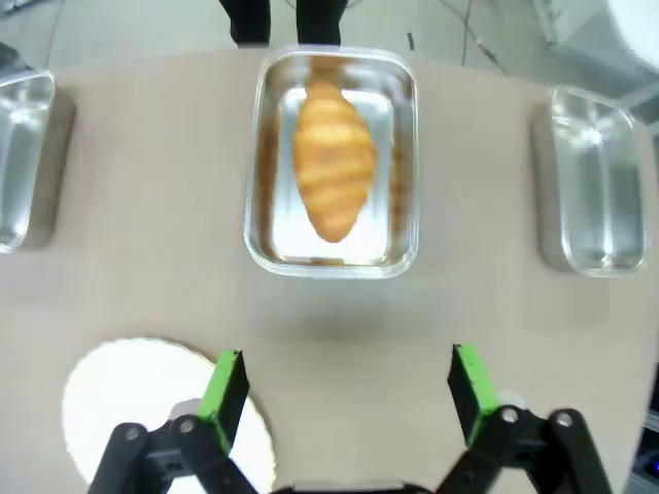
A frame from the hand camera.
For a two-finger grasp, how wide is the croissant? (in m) 0.065 m
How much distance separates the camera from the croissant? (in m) 0.279 m
